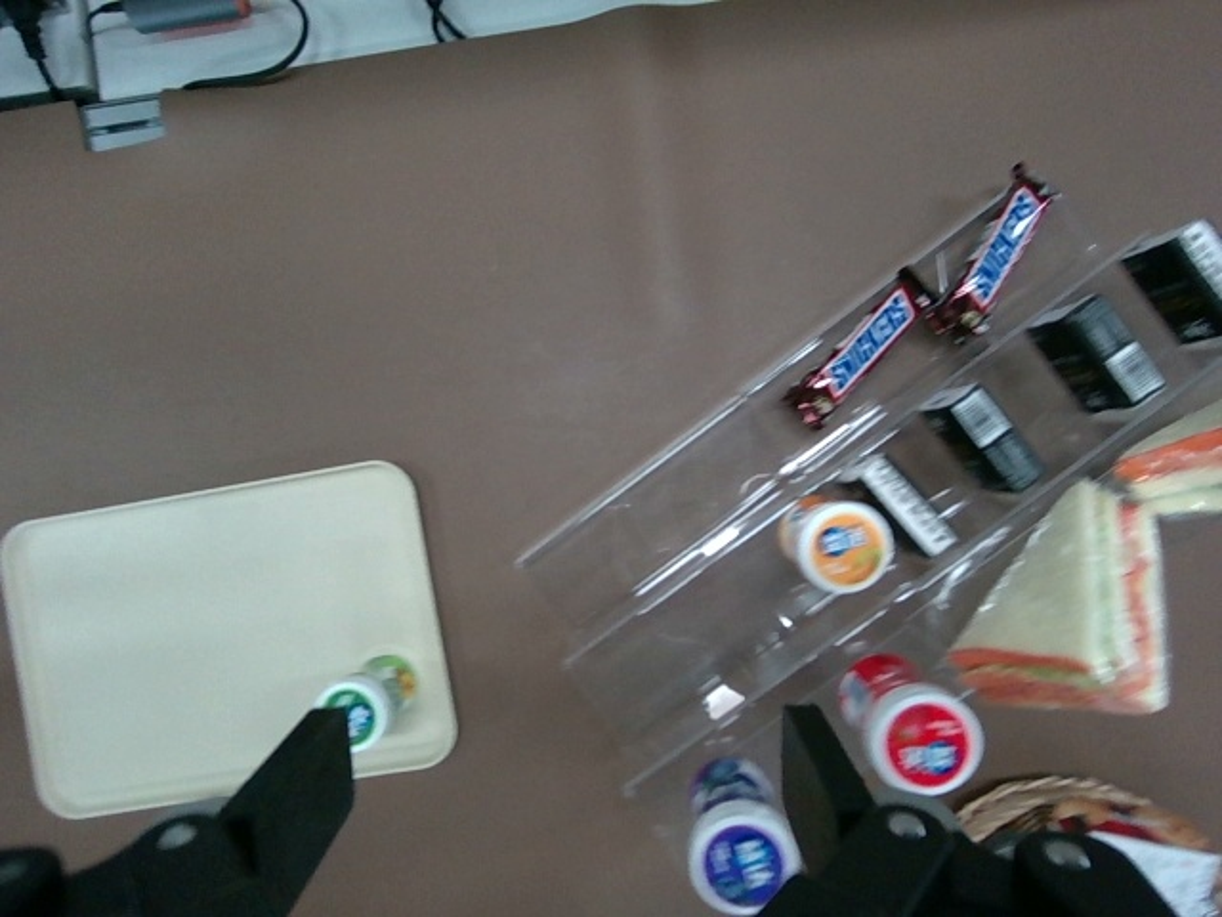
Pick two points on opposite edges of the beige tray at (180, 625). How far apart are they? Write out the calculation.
Real span ≈ 38.3 cm
Opposite edges: (20, 680), (433, 608)
Apparent span = √((433 − 20)² + (680 − 608)²) = 419 px
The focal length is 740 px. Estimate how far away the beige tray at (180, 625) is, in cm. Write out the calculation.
Depth = focal length × real span / apparent span = 740 × 38.3 / 419 = 67.6 cm
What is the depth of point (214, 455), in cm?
64.2
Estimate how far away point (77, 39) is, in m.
0.640
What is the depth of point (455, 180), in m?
0.626
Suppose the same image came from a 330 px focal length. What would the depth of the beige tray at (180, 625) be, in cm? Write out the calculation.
Depth = focal length × real span / apparent span = 330 × 38.3 / 419 = 30.2 cm
